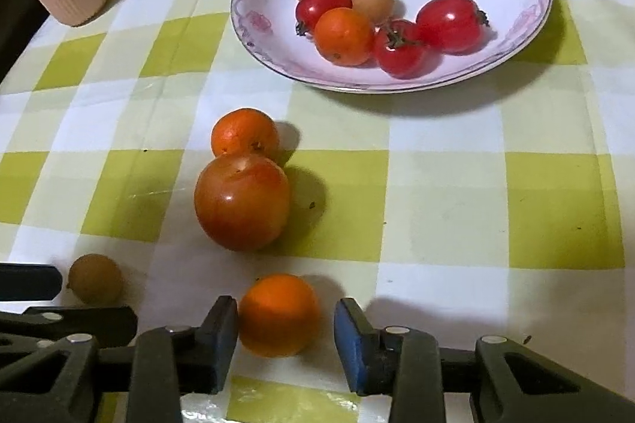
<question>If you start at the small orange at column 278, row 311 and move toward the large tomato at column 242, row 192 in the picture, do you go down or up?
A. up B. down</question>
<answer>A. up</answer>
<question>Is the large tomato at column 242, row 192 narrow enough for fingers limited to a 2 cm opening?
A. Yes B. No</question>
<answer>B. No</answer>
